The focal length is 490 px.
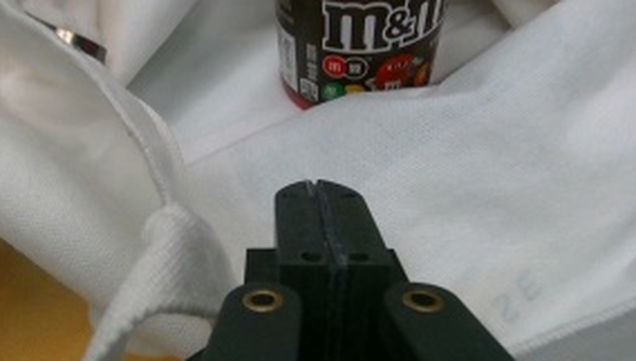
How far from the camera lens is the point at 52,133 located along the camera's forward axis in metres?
0.127

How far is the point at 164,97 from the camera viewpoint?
0.683 ft

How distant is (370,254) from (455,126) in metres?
0.067

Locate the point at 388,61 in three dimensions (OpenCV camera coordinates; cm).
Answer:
(2.4, -4.2, 17.5)

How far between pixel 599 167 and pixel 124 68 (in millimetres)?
159

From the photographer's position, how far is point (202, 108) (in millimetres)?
205

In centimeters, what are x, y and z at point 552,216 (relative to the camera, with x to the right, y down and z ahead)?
(6.6, 1.0, 14.5)

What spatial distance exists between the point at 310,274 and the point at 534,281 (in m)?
0.088

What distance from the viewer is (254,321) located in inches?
2.62

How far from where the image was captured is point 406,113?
140 millimetres

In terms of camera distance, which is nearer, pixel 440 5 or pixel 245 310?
pixel 245 310

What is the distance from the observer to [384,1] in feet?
0.512

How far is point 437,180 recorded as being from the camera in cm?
13.7

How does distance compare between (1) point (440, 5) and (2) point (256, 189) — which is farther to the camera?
(1) point (440, 5)

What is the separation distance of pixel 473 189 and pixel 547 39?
0.049 meters

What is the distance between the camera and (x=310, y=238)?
0.088m

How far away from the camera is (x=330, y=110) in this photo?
0.154m

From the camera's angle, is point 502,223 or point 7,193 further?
point 502,223

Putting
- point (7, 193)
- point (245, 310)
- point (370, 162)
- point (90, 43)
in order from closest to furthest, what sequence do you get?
1. point (245, 310)
2. point (7, 193)
3. point (370, 162)
4. point (90, 43)

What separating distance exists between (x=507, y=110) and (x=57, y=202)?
11.7 centimetres

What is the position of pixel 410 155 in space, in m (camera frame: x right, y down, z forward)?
(0.025, -0.007, 0.139)

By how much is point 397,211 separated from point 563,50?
67 millimetres

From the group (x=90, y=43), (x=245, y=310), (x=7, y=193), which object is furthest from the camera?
(x=90, y=43)
